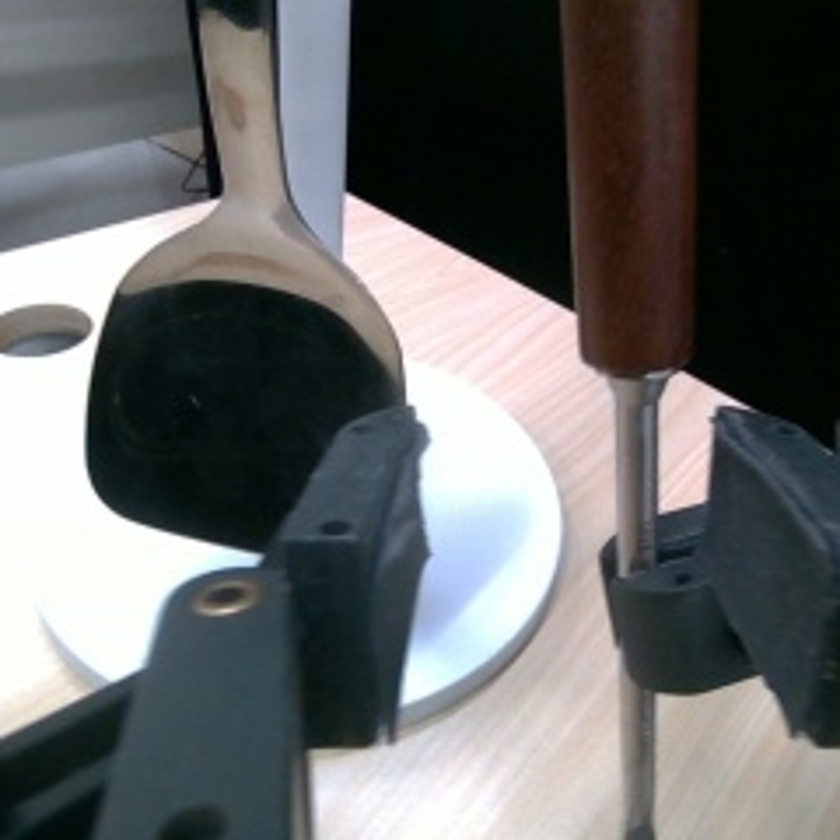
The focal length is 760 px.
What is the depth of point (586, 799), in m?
0.242
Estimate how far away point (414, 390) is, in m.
0.375
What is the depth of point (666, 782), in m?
0.251
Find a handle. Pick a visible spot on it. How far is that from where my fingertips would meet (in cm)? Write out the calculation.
Where the fingertips would meet: pixel (555, 470), depth ≈ 11.4 cm
Handle: pixel (628, 36), depth ≈ 11.2 cm
Ahead = object depth - fingertip depth = 11.2 - 11.4 = -0.2 cm
Right of the fingertips ≈ 1.1 cm
Down from the fingertips ≈ -6.4 cm
Distance = √(ahead² + right² + down²) = √((-0.2)² + 1.1² + (-6.4)²) = 6.5 cm
